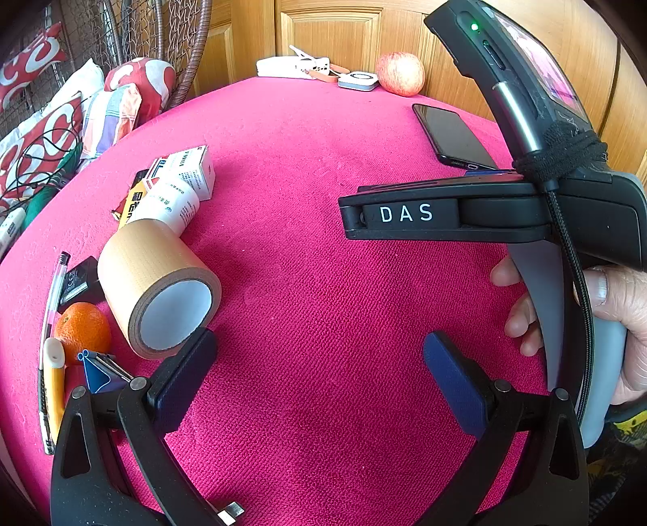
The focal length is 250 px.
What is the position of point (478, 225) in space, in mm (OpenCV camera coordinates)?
(47, -11, 62)

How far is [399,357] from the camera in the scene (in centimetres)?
10.6

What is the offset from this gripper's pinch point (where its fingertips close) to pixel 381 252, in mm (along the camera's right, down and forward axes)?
(36, -42, 10)

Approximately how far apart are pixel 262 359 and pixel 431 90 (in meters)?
0.497

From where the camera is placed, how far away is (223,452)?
0.079 meters

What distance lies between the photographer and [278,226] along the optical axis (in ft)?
0.510

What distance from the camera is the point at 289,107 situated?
0.927 ft

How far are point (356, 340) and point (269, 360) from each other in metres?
0.041

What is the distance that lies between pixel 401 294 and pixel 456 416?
0.070 metres

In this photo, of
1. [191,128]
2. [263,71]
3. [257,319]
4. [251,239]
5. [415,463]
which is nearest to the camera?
[415,463]

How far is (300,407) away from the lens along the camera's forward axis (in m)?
0.094

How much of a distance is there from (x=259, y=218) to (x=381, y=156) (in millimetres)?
126

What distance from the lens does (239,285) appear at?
130mm

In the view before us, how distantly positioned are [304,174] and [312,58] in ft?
1.216

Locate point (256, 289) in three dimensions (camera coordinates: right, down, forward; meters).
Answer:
(-0.033, 0.013, 0.129)

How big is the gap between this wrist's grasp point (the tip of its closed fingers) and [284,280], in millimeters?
33

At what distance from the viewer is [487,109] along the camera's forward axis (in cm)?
30.8

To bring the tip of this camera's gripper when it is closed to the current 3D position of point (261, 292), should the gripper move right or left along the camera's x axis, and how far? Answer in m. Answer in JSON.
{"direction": "left", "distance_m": 0.030}

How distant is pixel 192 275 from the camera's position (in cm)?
9.3

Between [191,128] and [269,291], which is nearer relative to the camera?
[269,291]

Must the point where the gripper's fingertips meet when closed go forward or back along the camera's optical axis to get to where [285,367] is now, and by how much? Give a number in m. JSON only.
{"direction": "back", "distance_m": 0.026}

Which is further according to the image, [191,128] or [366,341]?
[191,128]

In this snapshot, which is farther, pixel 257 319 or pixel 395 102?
pixel 395 102

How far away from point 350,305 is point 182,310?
0.083 meters

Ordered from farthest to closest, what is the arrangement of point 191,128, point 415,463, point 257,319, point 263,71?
1. point 263,71
2. point 191,128
3. point 257,319
4. point 415,463

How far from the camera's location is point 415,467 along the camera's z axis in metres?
0.074

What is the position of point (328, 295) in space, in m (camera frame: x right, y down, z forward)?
(0.005, 0.016, 0.126)
